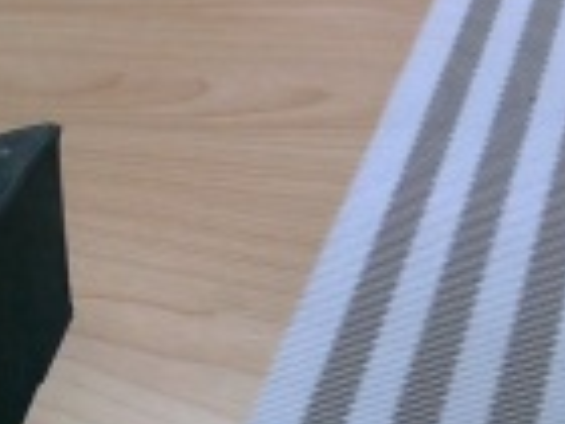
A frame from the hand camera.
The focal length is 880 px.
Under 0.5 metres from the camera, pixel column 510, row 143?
yes
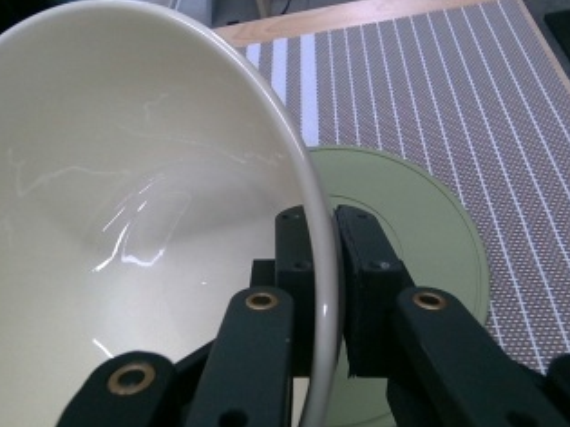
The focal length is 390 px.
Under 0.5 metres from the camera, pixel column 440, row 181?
yes
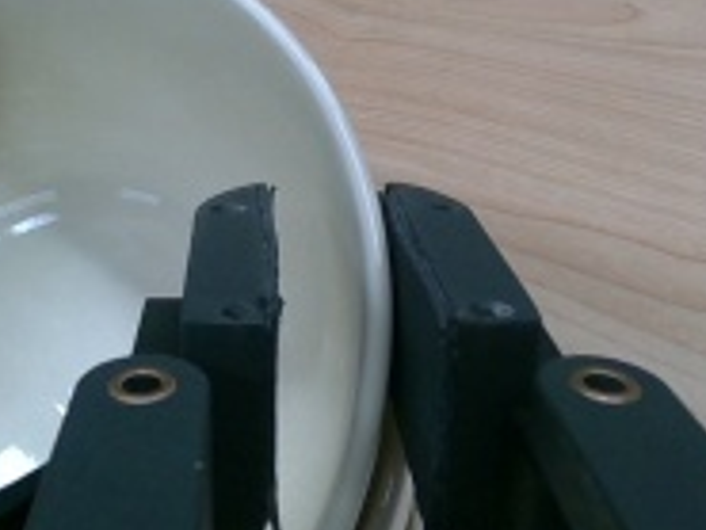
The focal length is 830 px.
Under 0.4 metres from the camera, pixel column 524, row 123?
yes
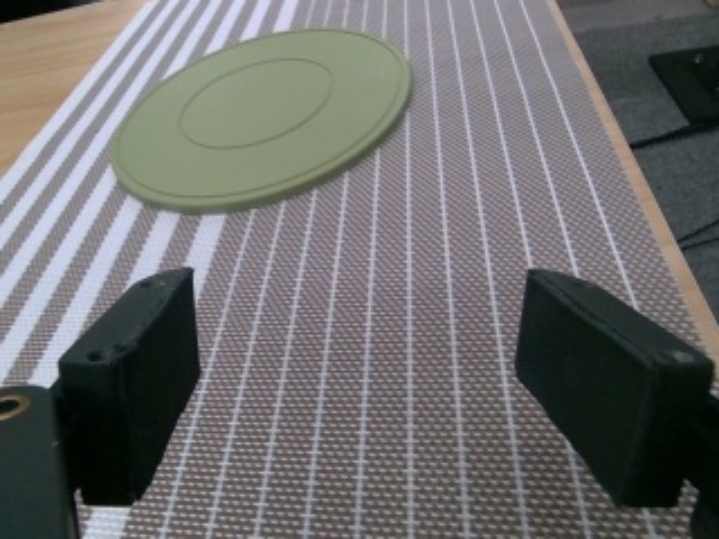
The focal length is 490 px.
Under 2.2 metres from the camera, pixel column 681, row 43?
yes
